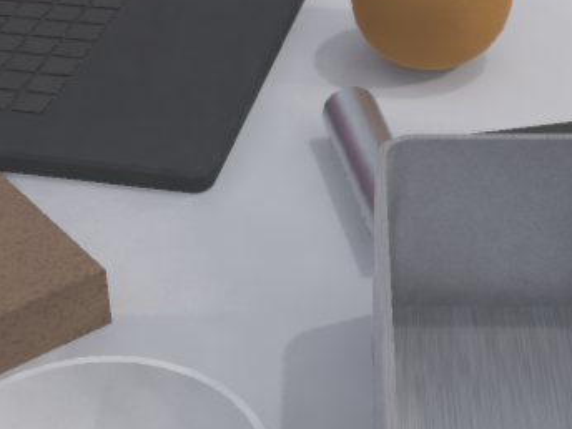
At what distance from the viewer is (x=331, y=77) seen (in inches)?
27.78

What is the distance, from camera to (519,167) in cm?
50.7

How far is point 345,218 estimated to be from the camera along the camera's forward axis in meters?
0.602

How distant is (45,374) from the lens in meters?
0.465
